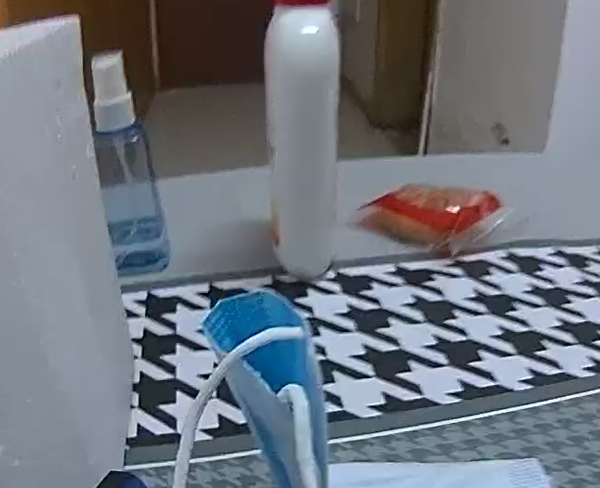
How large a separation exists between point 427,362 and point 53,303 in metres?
0.172

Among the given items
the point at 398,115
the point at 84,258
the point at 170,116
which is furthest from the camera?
the point at 170,116

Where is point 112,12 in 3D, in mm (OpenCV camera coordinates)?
(-842, -1023, 2288)

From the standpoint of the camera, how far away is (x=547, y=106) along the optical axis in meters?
1.289

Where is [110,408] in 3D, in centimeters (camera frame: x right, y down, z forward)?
(-7.4, 6.1, 20.6)

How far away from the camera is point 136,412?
238mm

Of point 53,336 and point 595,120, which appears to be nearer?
point 53,336

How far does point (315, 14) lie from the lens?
270 millimetres

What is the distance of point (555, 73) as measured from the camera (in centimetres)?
123.6

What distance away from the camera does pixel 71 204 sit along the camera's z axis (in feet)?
0.596

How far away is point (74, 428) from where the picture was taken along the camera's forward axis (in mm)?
160

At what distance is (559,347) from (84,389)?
22.0 centimetres

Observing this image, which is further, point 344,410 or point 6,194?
point 344,410

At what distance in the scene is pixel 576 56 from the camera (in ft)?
3.945

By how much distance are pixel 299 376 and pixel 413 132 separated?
2.734 m

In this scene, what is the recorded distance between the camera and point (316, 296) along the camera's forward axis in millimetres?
309

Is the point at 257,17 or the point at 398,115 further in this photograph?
the point at 257,17

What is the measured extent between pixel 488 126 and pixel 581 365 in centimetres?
151.2

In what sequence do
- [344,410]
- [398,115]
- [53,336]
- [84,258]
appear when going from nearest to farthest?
[53,336], [84,258], [344,410], [398,115]

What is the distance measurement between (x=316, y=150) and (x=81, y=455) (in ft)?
0.609

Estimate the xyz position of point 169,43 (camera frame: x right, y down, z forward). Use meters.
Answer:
(-0.874, -1.314, 3.525)

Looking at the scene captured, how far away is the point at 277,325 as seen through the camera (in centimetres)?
13.7

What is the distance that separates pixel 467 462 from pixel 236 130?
9.181 ft
